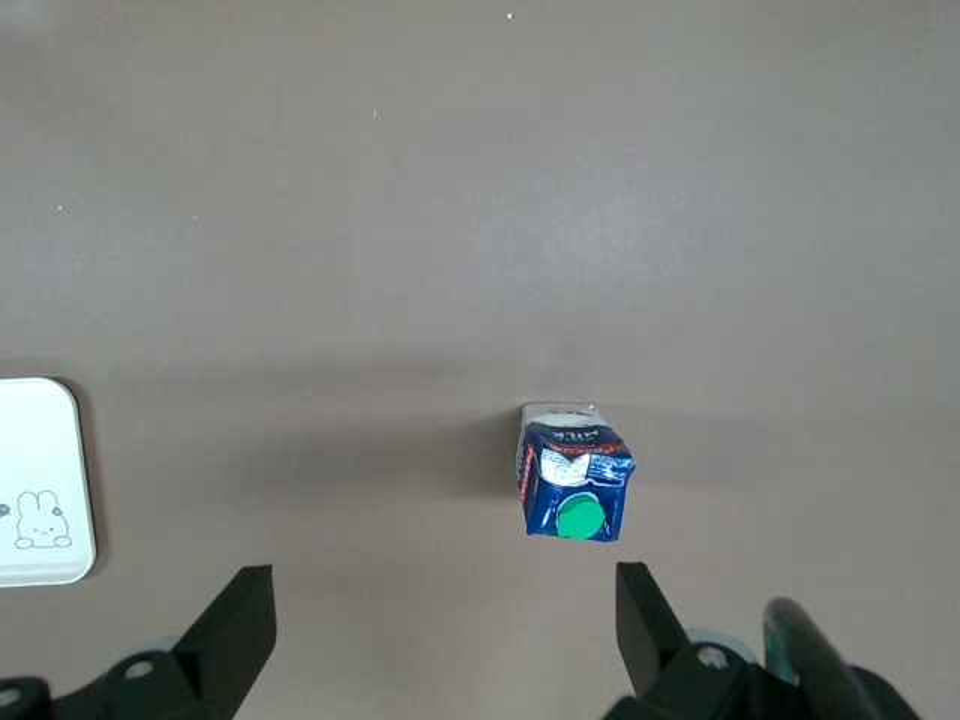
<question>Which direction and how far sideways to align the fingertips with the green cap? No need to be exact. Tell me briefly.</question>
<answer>0.08 metres to the right, roughly.</answer>
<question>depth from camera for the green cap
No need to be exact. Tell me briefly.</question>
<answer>0.40 metres from the camera.</answer>
